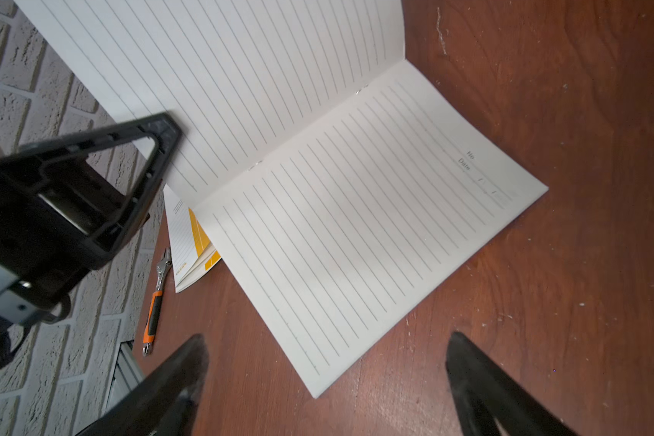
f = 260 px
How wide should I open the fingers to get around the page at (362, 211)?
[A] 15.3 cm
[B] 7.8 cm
[A]
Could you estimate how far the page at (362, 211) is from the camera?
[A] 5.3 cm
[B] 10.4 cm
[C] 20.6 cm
[C]
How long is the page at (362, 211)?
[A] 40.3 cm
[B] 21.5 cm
[B]
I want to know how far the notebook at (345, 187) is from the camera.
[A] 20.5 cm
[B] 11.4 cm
[A]
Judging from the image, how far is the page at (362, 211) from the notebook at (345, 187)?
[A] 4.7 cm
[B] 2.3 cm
[B]
